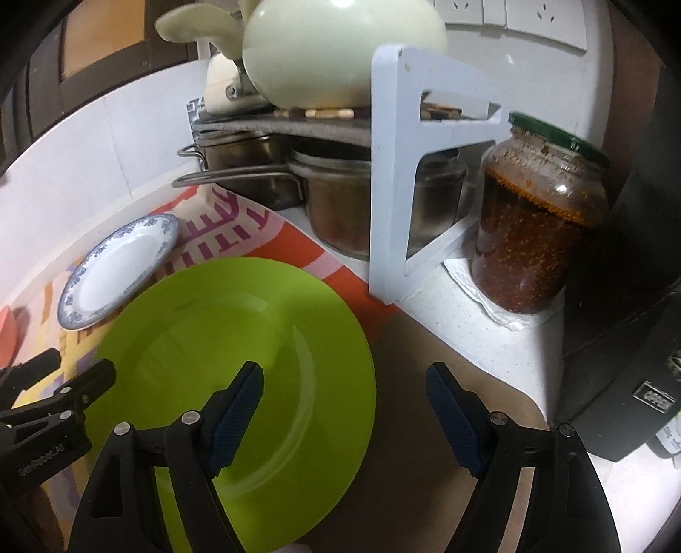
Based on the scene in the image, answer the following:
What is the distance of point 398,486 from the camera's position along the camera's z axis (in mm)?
106

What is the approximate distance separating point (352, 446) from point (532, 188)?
0.562 ft

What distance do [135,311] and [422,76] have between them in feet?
0.843

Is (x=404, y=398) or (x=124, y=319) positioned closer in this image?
(x=404, y=398)

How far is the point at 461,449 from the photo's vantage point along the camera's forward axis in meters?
0.070

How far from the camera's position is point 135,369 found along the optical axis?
148 millimetres

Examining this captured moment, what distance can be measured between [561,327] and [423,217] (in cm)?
15.6

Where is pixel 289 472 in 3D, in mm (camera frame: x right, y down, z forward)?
(-27, 88, 105)

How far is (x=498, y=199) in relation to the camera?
0.145 m

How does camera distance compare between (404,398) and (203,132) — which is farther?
(203,132)

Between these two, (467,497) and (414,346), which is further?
(414,346)

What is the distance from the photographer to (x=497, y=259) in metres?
0.166

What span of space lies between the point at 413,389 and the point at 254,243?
0.208m

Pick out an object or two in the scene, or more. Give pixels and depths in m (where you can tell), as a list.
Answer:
- black appliance (630,340)
- white rack (409,183): 0.122 m

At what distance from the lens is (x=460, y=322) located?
181mm

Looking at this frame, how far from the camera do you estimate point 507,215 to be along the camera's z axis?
0.142m

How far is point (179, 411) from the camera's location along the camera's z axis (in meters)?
0.133

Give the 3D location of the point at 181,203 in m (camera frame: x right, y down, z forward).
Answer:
(-0.261, -0.142, 0.343)
